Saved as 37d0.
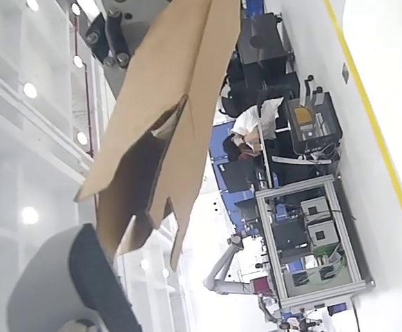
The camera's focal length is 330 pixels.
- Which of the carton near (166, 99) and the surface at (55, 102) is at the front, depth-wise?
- The carton near (166, 99).
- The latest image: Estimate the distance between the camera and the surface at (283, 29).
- 4.68m.
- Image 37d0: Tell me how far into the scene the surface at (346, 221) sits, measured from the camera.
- 3.16m.
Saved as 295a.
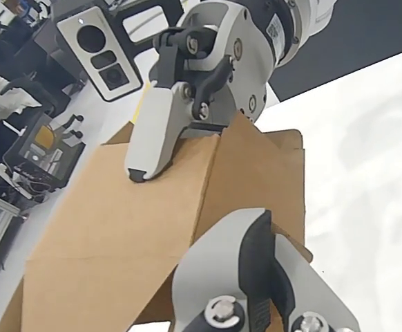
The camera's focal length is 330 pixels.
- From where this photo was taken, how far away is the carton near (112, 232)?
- 0.16m.
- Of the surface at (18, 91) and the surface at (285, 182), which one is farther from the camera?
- The surface at (18, 91).
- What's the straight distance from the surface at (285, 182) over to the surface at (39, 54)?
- 4.46m.
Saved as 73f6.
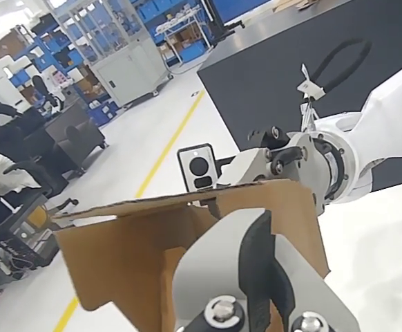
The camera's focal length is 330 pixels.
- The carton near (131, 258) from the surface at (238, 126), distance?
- 1.06m.
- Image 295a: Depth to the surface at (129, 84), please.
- 0.28m.
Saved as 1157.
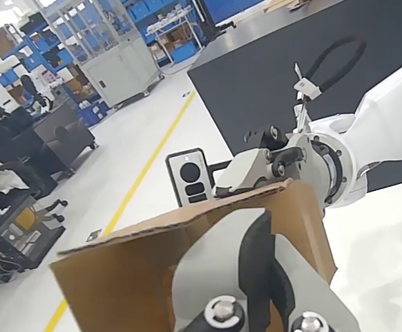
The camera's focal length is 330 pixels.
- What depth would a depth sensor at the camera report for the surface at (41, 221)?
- 3.08m.
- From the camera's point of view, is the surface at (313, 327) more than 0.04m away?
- Yes.
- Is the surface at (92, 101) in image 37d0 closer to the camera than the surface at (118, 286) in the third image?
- No.
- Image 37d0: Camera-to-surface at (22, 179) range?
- 6.74m.
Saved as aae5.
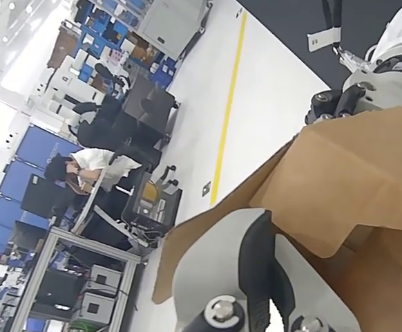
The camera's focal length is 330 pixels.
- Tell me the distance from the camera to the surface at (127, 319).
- 3.05m.
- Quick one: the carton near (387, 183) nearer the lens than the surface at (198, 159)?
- Yes.
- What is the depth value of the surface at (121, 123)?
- 4.45m.
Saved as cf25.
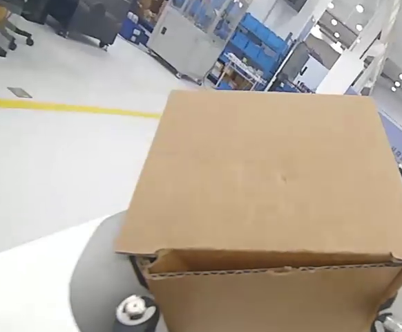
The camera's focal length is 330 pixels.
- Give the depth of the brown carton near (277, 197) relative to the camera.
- 0.10m.
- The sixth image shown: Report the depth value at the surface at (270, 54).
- 6.83m.
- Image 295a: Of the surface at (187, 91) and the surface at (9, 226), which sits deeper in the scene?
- The surface at (9, 226).
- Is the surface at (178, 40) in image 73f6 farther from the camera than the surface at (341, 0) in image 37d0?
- Yes.
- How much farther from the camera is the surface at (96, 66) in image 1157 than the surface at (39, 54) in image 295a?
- 2.15m.
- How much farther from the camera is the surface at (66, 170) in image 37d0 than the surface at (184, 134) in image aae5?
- 3.03m.
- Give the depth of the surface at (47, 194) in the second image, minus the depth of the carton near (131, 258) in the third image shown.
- 2.88m.
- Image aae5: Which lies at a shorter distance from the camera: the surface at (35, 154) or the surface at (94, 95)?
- The surface at (94, 95).
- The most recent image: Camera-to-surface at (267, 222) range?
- 0.09m.
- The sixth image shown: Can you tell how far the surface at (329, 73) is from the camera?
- 7.46m.
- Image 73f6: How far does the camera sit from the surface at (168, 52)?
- 7.31m.
